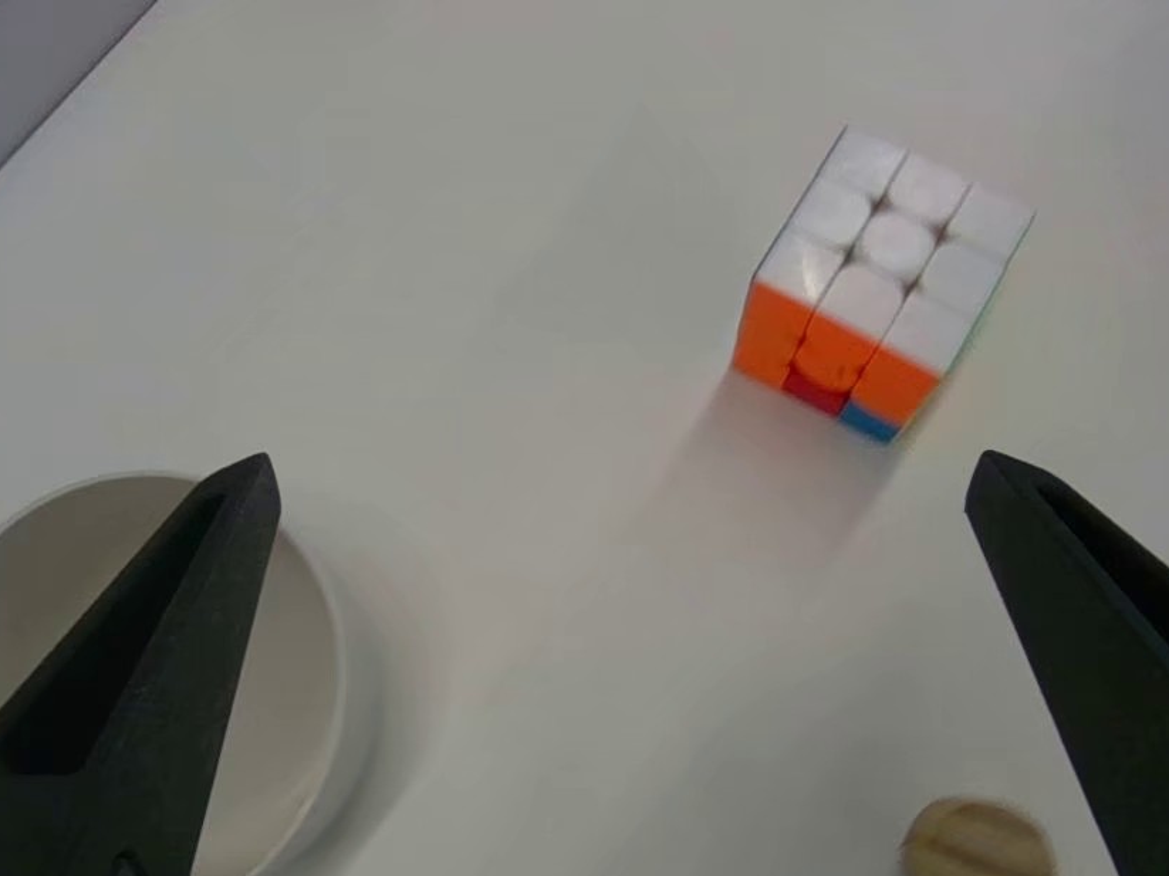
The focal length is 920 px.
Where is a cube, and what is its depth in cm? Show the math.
Position in the image: (884, 264)
Opposite edges: (812, 406), (936, 164)
Apparent size = sqrt((936 - 812)^2 + (406 - 164)^2) = 272 px
True size ≈ 7.4 cm
Depth = focal length * true size / apparent size = 920 * 7.4 / 272 = 25.0 cm
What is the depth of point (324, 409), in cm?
30.5
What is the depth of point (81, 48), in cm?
34.6
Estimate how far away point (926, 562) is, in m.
0.274
